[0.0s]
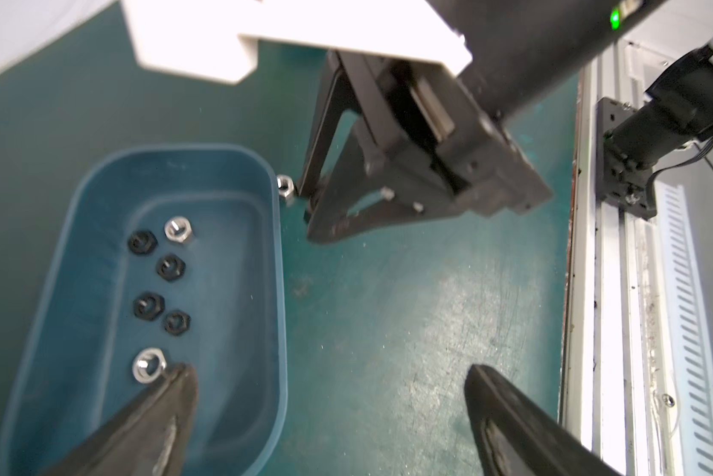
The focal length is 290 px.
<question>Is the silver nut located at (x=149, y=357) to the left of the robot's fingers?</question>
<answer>yes</answer>
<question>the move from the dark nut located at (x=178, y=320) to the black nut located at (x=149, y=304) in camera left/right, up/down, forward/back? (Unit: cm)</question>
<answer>left 2.0cm, then up 0.9cm, then forward 0.2cm</answer>
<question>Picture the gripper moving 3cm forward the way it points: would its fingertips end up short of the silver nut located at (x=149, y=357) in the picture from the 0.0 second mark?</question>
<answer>yes</answer>
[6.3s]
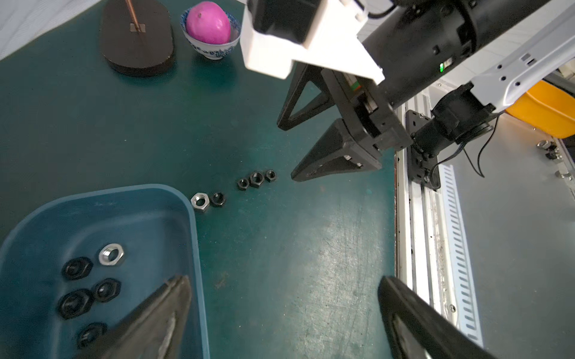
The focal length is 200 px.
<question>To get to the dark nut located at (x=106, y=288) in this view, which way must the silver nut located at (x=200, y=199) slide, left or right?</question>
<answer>left</answer>
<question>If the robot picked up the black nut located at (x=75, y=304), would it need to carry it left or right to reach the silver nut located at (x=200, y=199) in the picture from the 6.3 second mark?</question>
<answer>right</answer>
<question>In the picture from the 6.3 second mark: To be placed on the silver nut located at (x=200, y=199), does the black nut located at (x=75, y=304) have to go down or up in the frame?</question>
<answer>up</answer>
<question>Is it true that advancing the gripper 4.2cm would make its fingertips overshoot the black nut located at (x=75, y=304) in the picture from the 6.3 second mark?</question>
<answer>no</answer>
